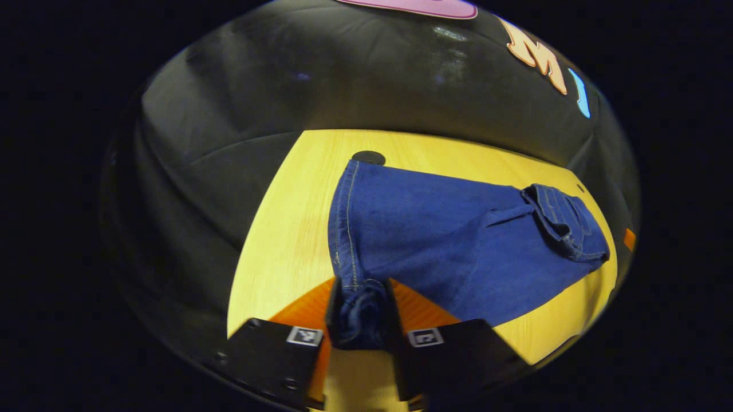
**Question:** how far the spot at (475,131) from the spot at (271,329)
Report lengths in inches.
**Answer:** 18.8 inches

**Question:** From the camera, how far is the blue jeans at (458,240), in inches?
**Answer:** 6.8 inches

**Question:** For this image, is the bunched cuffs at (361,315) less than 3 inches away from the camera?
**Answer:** no

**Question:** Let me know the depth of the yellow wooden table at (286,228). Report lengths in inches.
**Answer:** 7.1 inches

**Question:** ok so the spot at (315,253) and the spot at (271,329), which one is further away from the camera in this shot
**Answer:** the spot at (315,253)

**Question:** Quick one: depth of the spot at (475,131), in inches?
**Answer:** 12.9 inches

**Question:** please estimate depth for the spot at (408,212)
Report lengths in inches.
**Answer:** 7.7 inches

